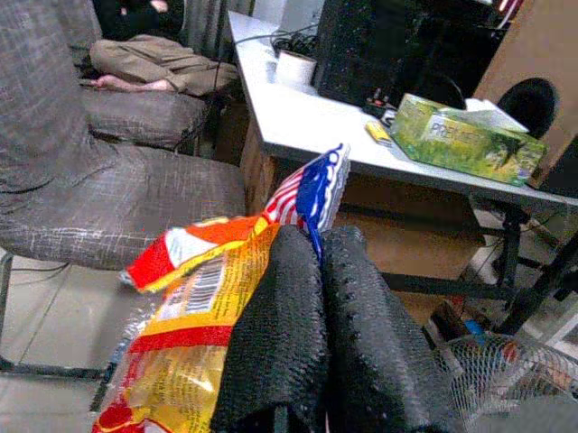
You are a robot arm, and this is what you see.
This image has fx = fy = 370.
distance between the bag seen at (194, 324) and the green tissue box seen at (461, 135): 48.0 cm
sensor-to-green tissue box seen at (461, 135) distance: 49.9 cm
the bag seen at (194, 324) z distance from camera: 12.3 cm
